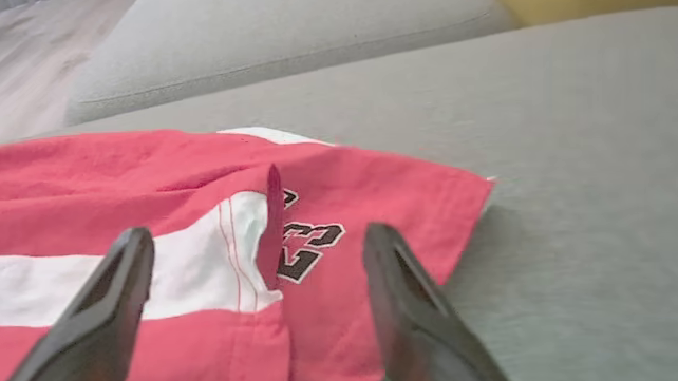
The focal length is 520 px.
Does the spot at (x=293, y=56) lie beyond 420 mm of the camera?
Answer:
Yes
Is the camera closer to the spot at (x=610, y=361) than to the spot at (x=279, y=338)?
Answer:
No
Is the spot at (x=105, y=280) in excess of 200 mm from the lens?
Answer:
No
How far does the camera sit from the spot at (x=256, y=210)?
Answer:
172 mm
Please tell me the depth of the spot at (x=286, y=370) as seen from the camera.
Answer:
147 mm
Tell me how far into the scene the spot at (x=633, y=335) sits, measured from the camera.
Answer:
187 mm
